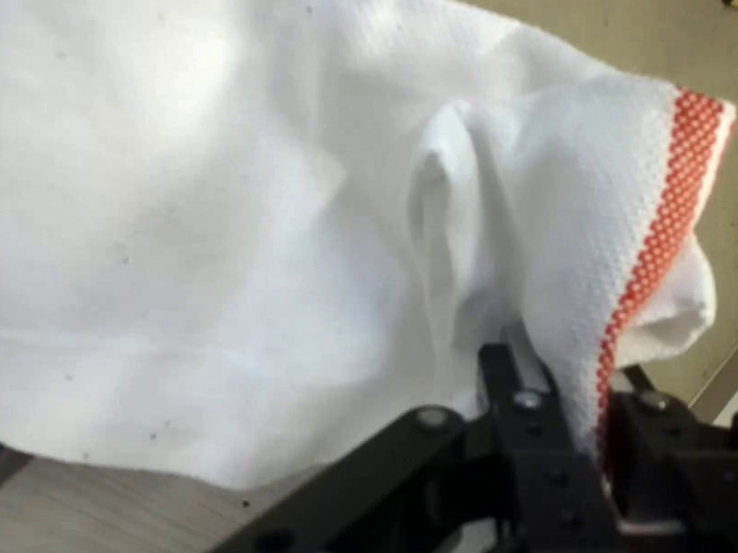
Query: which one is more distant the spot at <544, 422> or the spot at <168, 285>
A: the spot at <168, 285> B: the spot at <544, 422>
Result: A
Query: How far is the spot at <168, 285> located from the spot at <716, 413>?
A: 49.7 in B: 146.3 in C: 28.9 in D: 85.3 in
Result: D
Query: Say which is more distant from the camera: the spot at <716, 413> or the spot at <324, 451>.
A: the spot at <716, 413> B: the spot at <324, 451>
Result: A
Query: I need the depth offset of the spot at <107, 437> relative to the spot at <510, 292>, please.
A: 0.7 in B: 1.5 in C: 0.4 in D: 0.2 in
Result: B
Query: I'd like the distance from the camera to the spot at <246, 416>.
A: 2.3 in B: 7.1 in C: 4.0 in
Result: B
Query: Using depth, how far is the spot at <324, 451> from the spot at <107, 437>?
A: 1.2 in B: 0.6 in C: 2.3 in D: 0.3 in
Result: C
